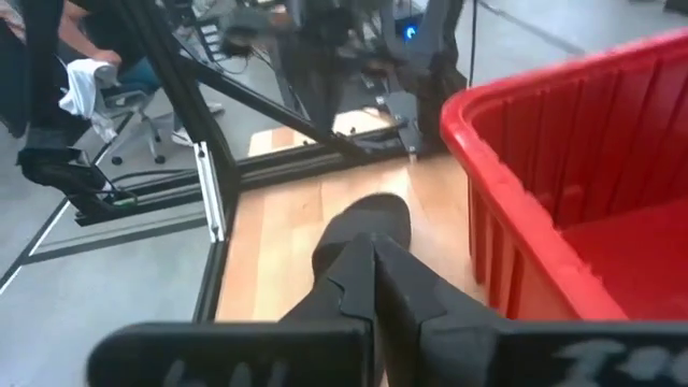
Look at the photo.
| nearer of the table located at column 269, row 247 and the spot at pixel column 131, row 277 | The table located at column 269, row 247 |
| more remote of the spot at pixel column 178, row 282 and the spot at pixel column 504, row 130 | The spot at pixel column 178, row 282 |
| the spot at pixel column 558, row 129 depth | 0.32 meters |
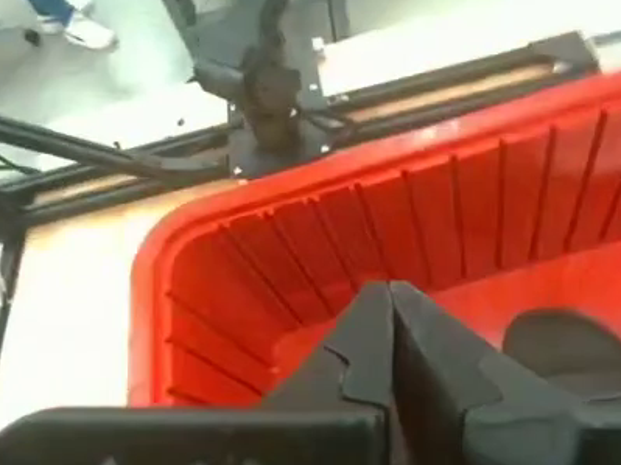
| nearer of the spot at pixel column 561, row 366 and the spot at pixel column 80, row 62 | The spot at pixel column 561, row 366 |
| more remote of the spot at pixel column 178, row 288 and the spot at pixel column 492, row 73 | The spot at pixel column 492, row 73 |
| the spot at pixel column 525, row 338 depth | 0.40 meters |
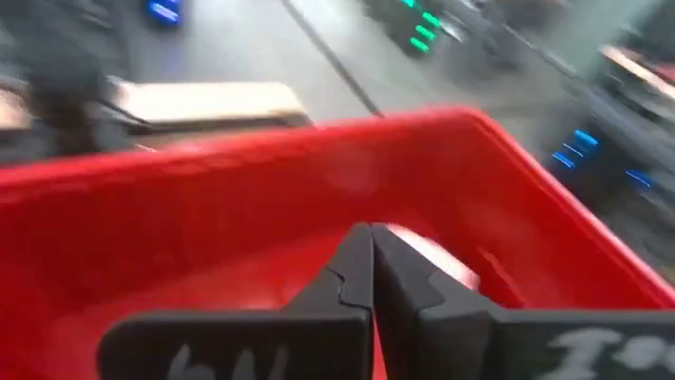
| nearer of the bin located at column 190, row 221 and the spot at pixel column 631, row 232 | The bin located at column 190, row 221 |
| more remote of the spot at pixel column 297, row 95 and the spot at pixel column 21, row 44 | The spot at pixel column 297, row 95 |
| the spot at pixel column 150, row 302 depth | 0.39 meters |
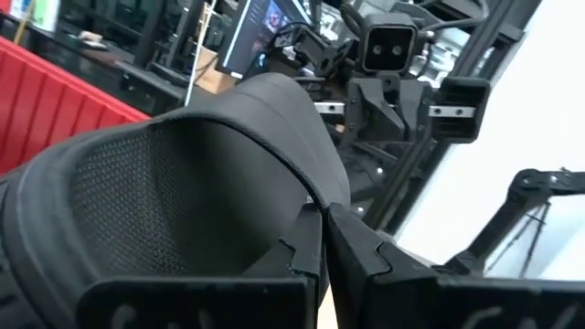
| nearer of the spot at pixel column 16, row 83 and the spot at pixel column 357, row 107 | The spot at pixel column 357, row 107 |
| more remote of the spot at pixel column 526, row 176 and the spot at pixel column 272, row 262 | The spot at pixel column 526, row 176 |
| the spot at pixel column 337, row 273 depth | 0.08 meters |
